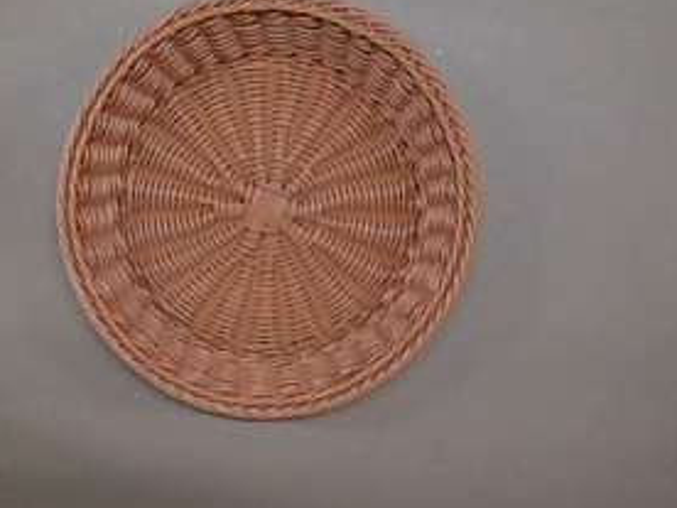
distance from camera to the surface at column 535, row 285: 74.5 cm.
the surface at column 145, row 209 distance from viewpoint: 70.9 cm.
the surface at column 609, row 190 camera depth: 74.6 cm.
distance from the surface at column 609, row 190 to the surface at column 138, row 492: 42.9 cm.
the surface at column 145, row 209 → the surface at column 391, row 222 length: 18.2 cm.
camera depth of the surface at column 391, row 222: 71.9 cm.
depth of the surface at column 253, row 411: 68.6 cm.
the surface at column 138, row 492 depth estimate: 72.8 cm.
